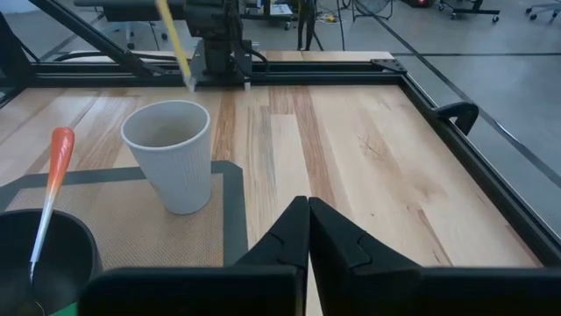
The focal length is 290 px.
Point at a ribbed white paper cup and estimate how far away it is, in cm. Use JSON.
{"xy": [169, 155], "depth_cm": 24.9}
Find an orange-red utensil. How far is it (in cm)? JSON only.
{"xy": [49, 197], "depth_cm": 22.8}
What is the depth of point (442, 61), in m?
2.695
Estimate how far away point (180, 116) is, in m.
0.299
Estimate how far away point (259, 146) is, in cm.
41.4
